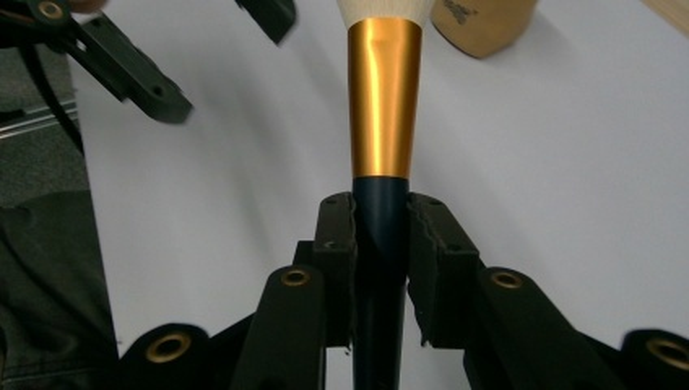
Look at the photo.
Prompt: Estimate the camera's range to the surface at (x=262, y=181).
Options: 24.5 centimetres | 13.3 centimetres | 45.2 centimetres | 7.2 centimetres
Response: 24.5 centimetres

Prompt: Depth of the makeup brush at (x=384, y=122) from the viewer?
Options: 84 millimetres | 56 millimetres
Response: 84 millimetres

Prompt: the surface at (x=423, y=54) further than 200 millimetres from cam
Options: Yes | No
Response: Yes

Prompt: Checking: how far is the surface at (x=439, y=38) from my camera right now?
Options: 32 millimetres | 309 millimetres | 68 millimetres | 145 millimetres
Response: 309 millimetres

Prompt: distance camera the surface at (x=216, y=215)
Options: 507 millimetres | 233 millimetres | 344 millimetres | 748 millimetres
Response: 233 millimetres

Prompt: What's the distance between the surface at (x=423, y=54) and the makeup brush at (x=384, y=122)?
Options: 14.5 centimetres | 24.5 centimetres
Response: 24.5 centimetres

